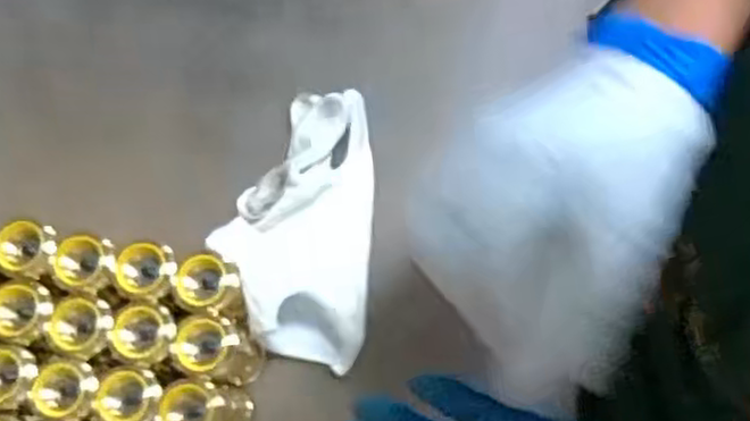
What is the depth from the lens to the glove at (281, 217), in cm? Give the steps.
Edge pixels: (302, 93), (284, 358)
True size parallel to the image plane ≈ 14.9 cm
Size in the image = √((302 - 284)² + (358 - 93)²) = 266 px
Focal length ≈ 770 px
Distance from the camera = focal length × true size / size in the image = 770 × 14.9 / 266 = 43.1 cm
